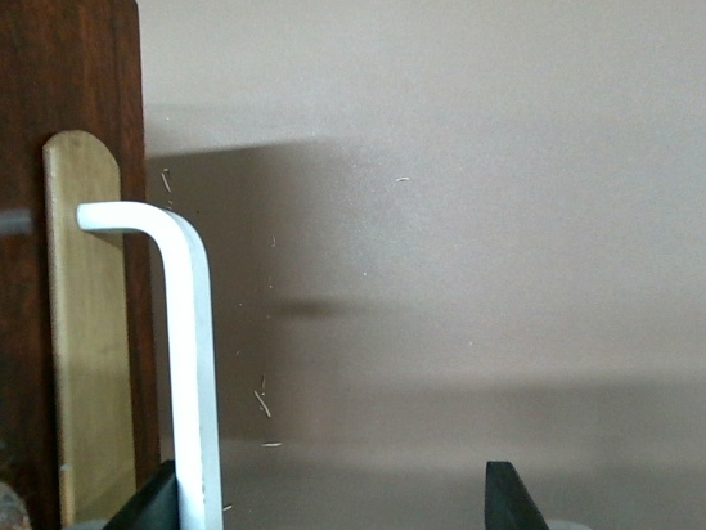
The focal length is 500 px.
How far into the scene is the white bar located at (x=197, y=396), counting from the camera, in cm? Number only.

13.6

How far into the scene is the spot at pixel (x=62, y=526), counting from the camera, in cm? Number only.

13.8

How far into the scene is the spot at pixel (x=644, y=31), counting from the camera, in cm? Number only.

25.1

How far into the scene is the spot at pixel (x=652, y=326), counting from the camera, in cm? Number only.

24.6

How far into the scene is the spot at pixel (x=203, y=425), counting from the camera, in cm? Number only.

13.7

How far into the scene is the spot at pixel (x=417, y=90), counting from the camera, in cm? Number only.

27.1

